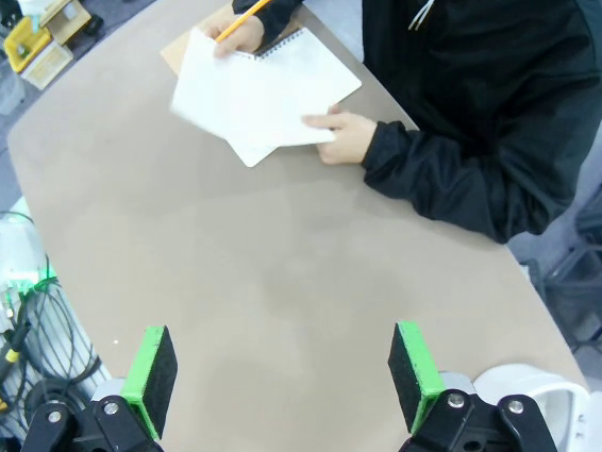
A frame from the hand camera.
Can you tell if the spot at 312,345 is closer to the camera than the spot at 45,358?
Yep.
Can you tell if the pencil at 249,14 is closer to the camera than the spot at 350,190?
Yep.
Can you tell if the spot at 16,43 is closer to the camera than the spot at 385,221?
Nope.
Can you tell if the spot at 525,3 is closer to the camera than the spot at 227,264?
Yep.
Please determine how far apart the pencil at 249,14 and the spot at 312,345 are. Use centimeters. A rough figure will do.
45 cm.
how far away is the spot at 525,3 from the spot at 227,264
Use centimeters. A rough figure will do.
51 cm.
